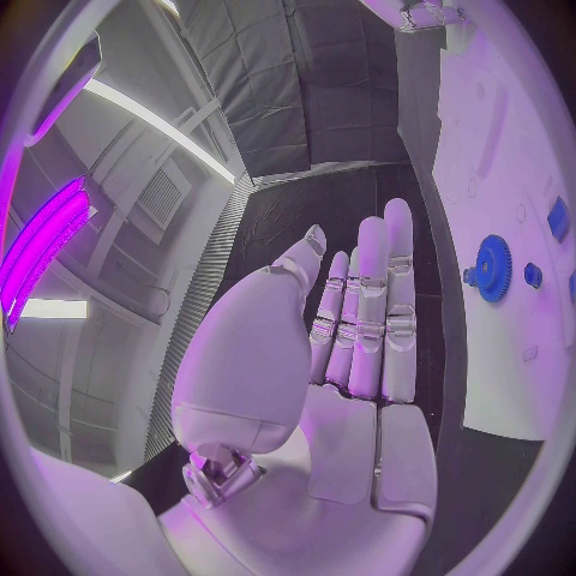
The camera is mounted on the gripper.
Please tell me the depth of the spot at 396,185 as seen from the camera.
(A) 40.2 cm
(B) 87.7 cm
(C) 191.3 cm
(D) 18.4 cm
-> B
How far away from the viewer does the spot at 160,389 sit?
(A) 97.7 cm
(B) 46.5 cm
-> A
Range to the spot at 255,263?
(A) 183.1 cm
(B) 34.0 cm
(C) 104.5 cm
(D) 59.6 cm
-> C
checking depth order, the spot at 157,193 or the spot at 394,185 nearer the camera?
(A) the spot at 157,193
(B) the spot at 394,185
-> B
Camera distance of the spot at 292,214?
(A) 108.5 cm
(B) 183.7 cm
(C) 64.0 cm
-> A
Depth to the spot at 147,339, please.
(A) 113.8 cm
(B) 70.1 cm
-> A
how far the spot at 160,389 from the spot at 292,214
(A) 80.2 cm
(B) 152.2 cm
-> B
